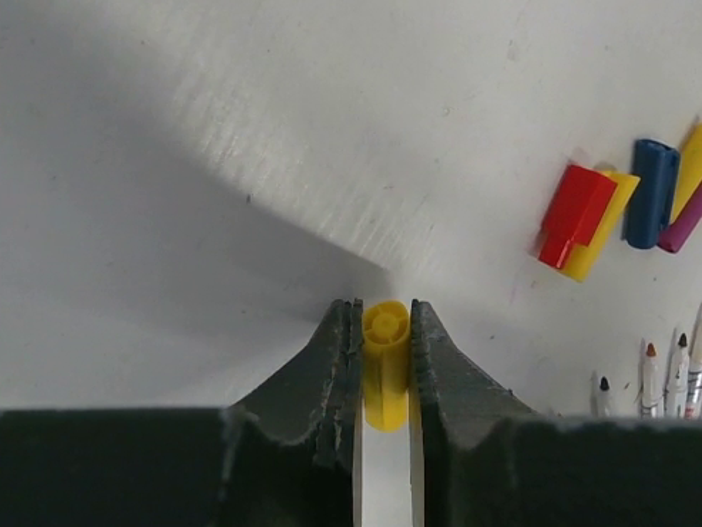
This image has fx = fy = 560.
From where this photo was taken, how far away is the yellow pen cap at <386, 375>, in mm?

127 millimetres

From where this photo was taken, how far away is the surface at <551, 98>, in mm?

163 millimetres

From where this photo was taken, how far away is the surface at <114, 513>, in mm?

32 millimetres

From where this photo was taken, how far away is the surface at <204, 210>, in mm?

122 millimetres

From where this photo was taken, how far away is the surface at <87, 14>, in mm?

98 millimetres

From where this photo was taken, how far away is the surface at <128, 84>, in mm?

105 millimetres

